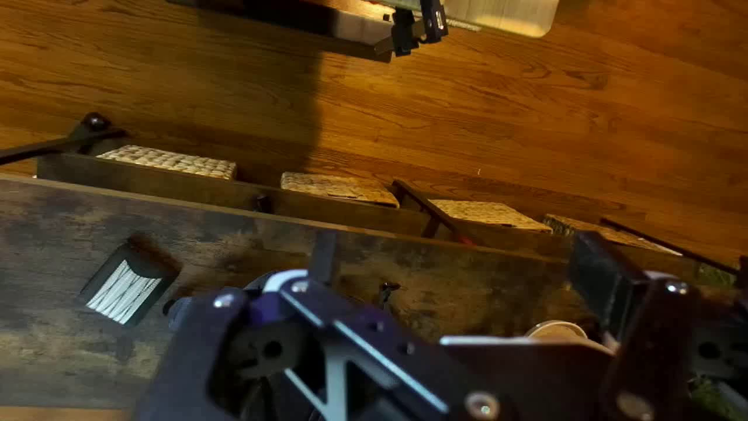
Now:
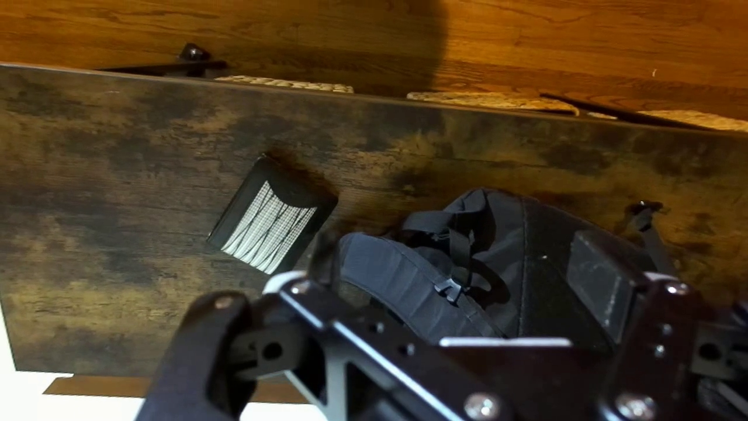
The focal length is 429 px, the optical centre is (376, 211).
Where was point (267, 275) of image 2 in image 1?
[122, 324]
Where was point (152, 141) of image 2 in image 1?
[42, 226]
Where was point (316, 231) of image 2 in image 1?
[161, 294]
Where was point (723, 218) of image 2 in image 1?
[441, 294]
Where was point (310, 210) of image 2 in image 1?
[156, 280]
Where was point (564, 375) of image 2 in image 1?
on the gripper
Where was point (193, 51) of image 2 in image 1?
[94, 120]
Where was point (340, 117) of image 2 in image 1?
[184, 218]
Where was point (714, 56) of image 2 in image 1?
[521, 164]
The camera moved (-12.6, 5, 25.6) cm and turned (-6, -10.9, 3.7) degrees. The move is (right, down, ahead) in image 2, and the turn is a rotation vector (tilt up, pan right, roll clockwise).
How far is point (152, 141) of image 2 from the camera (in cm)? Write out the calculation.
Same point in image 1: (42, 226)
Lens distortion: small
With the camera's turn undone = (42, 226) rotated by (6, 10.9, -3.7) degrees = (158, 198)
Shift in y = 198 − 141 = 57 px
Pixels from centre = 198 − 211 = -13 px
Depth = (focal length × move down − pixels from centre × move ahead) ÷ shift = (429 × 5 − (-13) × 25.6) ÷ 57 = (2145 − (-332.8)) ÷ 57 = 2477.8 ÷ 57 = 43.5 cm
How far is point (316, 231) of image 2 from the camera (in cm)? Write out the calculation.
Same point in image 1: (161, 294)
Lens distortion: small
With the camera's turn undone = (161, 294) rotated by (6, 10.9, -3.7) degrees = (261, 254)
Shift in x = 261 − 316 = -55 px
Pixels from centre = 261 − 376 = -115 px
Depth = (focal length × move right − pixels from centre × move ahead) ÷ shift = (429 × (-12.6) − (-115) × 25.6) ÷ (-55) = (-5405.4 − (-2944)) ÷ (-55) = -2461.4 ÷ (-55) = 44.8 cm
